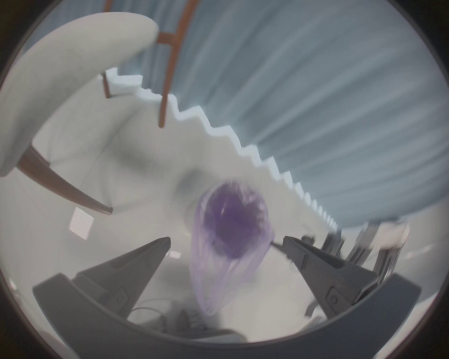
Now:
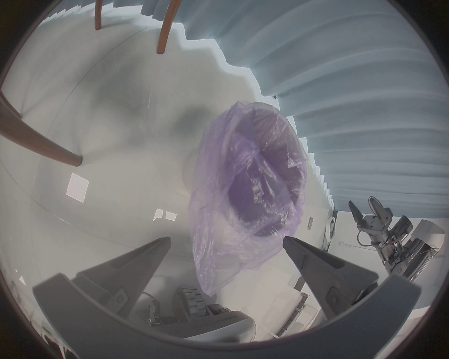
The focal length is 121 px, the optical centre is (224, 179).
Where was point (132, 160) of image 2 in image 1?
[149, 212]
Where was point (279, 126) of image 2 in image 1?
[241, 187]
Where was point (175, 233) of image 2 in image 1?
[179, 267]
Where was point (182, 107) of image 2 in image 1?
[181, 171]
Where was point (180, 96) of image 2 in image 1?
[179, 162]
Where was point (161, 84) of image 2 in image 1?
[165, 154]
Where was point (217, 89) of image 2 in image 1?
[205, 152]
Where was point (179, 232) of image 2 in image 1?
[184, 263]
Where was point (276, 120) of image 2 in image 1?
[238, 184]
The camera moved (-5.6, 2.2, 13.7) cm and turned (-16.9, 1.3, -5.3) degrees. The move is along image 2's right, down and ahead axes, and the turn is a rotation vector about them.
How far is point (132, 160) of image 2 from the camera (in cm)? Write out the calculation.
Same point in image 1: (149, 212)
Lens distortion: too large to triangulate
Estimated depth ~ 25.2 cm
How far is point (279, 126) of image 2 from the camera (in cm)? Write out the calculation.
Same point in image 1: (241, 187)
Lens distortion: too large to triangulate
Estimated depth ~ 19.5 cm
